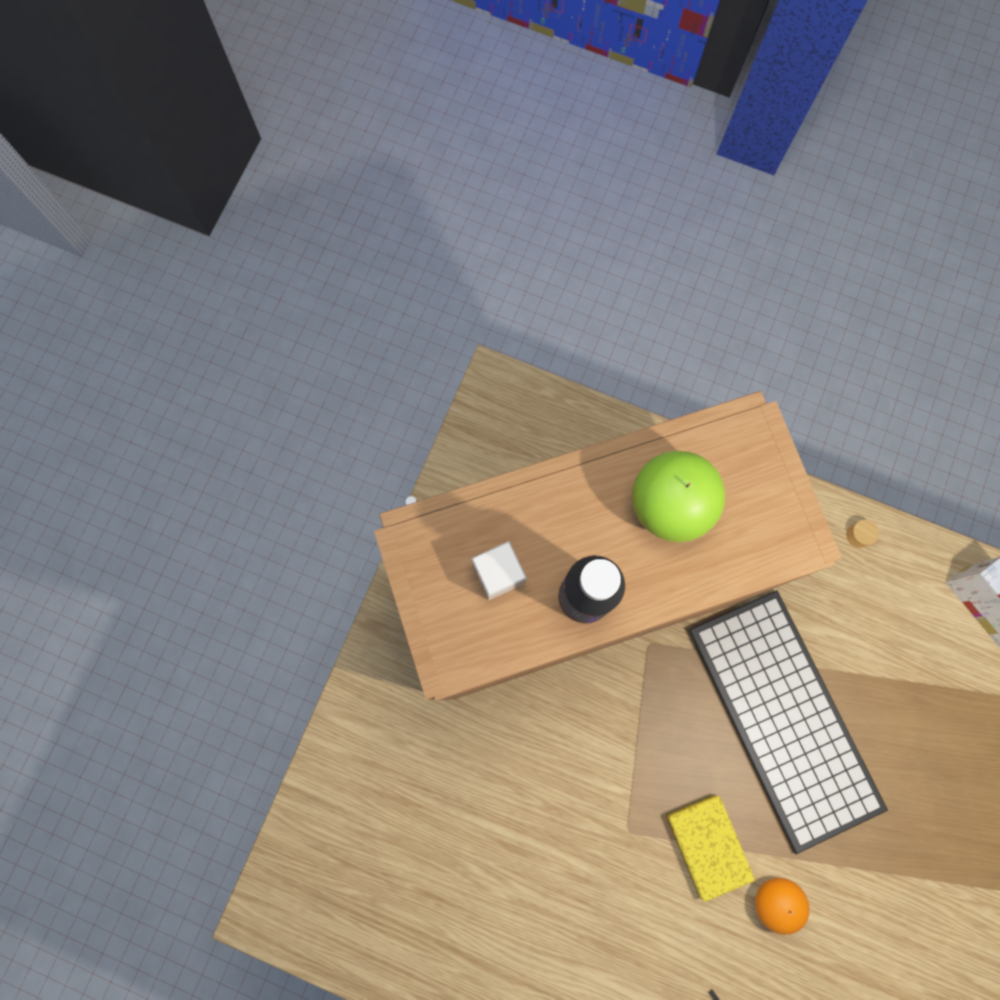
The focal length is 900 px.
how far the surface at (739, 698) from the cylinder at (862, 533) Roughly 27 centimetres in a straight line.
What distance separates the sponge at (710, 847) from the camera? The depth is 110 centimetres.
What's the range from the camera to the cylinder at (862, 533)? I'd say 118 centimetres.
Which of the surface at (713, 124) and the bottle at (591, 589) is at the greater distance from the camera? The surface at (713, 124) is further.
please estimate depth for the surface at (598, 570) 70 centimetres or so.
